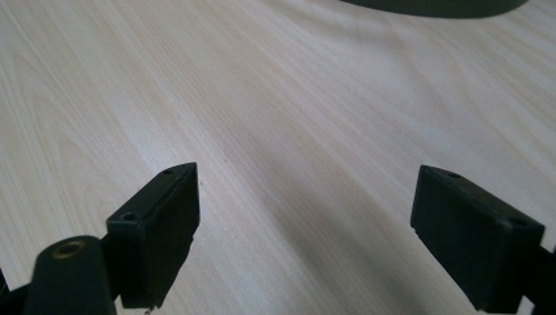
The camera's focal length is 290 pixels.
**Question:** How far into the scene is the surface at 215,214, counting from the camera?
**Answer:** About 148 mm

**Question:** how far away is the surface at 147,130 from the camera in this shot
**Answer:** About 167 mm

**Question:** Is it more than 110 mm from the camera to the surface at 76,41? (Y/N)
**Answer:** Y

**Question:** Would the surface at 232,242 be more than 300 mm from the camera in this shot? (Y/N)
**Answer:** N

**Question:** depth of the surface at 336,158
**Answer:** About 142 mm

